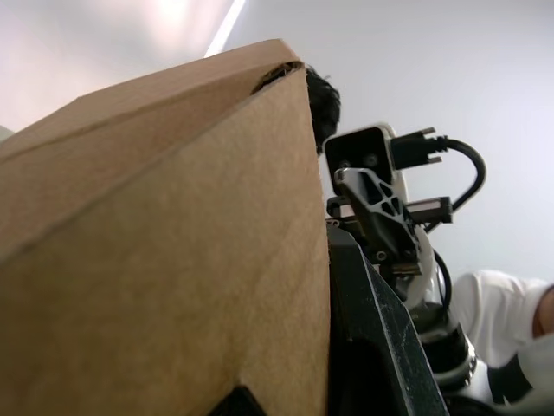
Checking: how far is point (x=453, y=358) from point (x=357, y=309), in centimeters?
Approximately 30.4 cm.
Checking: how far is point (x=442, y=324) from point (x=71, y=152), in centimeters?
Approximately 31.2 cm.
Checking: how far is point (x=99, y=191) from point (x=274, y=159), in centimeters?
Approximately 3.0 cm.
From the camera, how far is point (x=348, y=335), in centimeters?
The camera is 6.0 cm from point (x=348, y=335).
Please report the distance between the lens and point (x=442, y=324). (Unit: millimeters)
290 mm from the camera.
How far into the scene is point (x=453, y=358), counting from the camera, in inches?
11.9 in, roughly.
